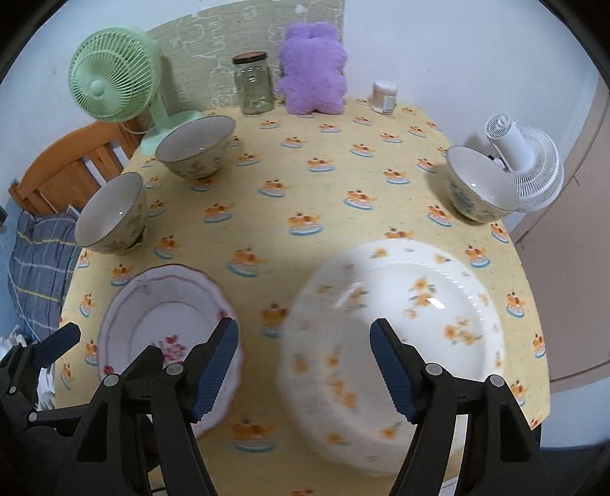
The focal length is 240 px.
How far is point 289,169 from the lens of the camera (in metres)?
0.330

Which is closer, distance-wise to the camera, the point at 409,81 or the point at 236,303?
the point at 236,303

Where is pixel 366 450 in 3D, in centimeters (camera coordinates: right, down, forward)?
(4.6, 13.8, 12.7)

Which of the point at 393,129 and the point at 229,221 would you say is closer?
the point at 229,221

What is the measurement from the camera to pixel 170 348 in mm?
201

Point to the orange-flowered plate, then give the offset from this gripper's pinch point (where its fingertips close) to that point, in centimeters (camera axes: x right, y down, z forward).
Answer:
(400, 324), offset (8.9, 2.2, 6.9)

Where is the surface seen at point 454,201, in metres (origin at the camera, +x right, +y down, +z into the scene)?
(0.200, -0.080, 0.257)

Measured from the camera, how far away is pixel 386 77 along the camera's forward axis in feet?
1.383

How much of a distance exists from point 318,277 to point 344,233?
0.092 metres

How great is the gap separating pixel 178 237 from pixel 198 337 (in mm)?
141

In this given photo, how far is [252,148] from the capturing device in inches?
14.31

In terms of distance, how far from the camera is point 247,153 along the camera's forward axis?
1.167ft

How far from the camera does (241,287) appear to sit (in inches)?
9.45

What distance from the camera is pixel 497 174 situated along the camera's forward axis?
246 mm

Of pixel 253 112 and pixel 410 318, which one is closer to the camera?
pixel 410 318

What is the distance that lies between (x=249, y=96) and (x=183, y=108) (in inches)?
8.73

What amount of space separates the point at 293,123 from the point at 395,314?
0.391 metres

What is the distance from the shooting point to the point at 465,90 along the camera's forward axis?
40.5 centimetres
